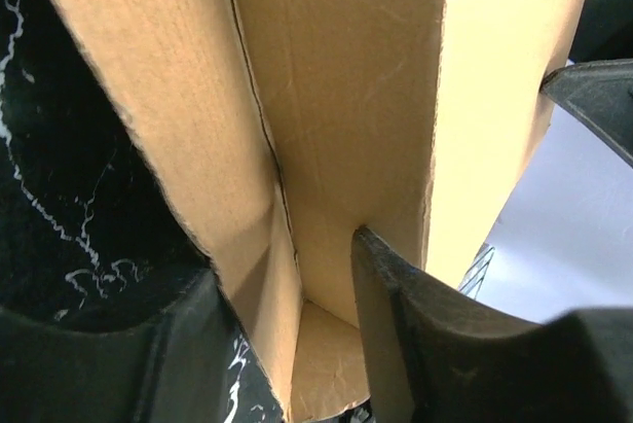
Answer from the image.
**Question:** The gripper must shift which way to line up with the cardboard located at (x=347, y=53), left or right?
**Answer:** Right

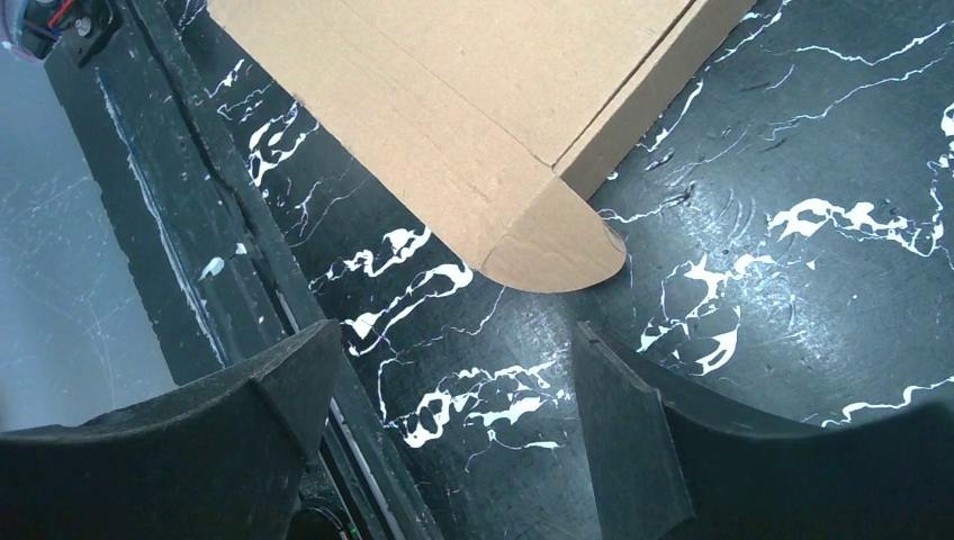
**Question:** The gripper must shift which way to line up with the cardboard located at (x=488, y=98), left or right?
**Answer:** Right

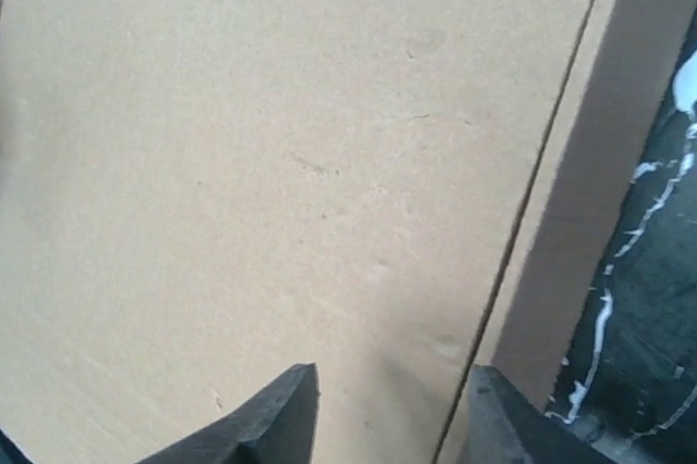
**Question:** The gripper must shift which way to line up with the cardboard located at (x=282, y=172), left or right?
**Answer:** Left

